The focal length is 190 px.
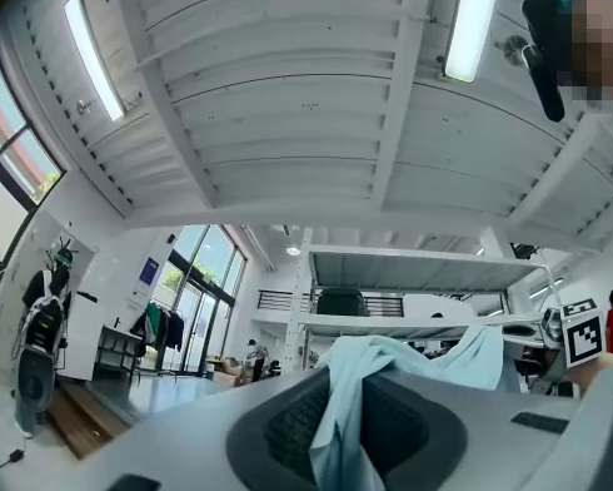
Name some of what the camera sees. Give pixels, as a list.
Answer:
- cloth (347, 452)

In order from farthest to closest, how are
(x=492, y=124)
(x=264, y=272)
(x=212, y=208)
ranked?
(x=264, y=272) > (x=212, y=208) > (x=492, y=124)

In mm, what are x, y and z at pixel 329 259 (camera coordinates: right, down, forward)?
(149, 93, 1226)

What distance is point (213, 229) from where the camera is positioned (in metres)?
5.365

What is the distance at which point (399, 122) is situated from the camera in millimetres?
1160

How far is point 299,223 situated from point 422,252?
56.24 inches

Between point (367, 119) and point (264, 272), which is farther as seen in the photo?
point (264, 272)

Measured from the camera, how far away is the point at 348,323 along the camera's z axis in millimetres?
848

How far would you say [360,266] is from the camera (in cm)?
123.8

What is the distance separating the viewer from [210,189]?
85.13 inches

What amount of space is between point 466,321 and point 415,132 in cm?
151.2

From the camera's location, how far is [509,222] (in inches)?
64.54

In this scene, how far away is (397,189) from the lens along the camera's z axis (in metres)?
1.873

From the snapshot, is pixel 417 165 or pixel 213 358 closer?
pixel 417 165

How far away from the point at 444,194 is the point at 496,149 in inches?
28.54

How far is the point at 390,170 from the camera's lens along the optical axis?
1490mm

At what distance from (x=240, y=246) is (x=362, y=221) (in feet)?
18.379

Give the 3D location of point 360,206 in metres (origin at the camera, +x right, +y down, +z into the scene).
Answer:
(0.579, -0.438, 1.986)
